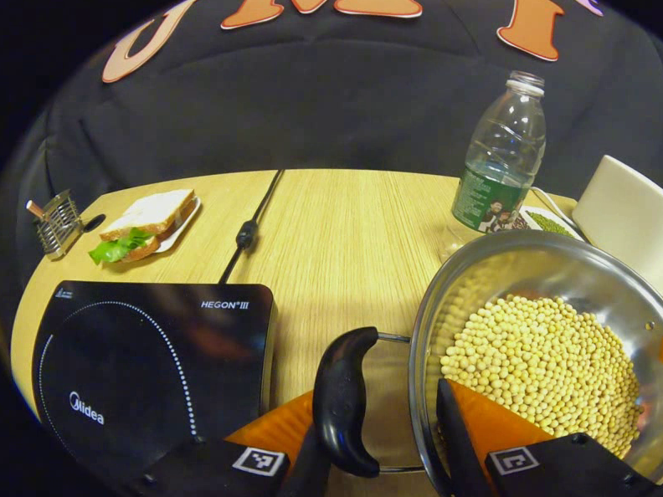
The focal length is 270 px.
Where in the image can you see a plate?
(182, 229)

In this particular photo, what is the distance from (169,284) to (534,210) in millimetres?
481

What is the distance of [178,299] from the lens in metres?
0.164

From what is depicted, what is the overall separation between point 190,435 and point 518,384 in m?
0.207

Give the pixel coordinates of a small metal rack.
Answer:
(56, 222)

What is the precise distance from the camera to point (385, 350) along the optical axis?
180 mm

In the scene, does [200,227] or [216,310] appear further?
[200,227]

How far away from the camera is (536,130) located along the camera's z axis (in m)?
0.142

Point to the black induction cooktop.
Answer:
(150,361)

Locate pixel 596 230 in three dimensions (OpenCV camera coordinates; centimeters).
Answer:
(37.2, -4.3, 24.1)

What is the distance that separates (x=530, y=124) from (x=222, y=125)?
0.498m

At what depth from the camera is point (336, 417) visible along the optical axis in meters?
0.088

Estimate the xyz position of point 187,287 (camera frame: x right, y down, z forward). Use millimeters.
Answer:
(-106, 28, 172)

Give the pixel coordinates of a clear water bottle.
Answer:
(501,165)

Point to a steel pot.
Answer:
(451,303)

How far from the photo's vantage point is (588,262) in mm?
154

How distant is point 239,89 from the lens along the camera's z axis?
389mm

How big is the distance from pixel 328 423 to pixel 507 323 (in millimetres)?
165

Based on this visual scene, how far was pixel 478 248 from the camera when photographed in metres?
0.154

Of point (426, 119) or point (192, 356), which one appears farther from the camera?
point (426, 119)

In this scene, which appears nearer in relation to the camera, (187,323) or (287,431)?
(287,431)

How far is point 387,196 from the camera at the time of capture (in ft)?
1.200
